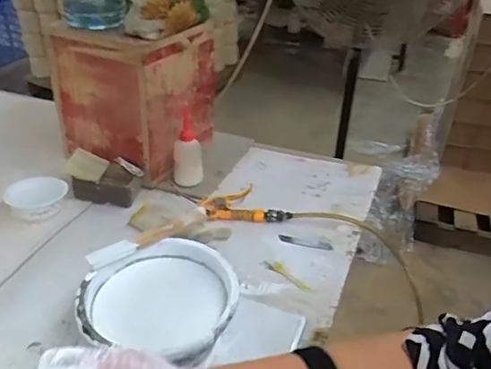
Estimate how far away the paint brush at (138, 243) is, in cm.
80.5
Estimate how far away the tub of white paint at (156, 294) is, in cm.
75.1
